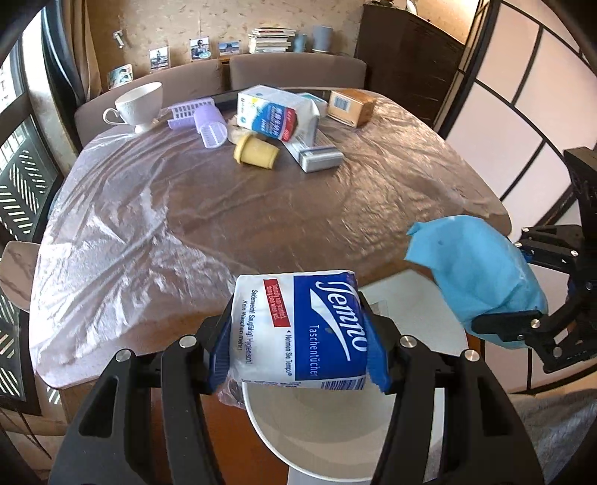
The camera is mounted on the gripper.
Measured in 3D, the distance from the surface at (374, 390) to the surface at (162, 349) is 15.3cm.
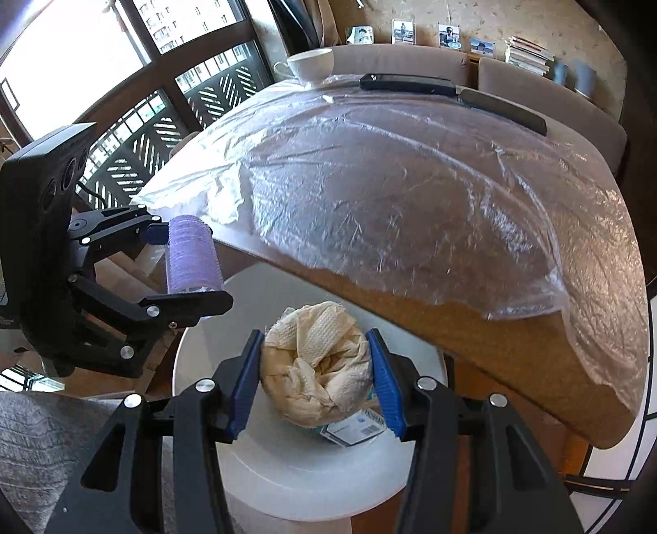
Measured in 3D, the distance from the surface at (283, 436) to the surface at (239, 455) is 10.2cm.
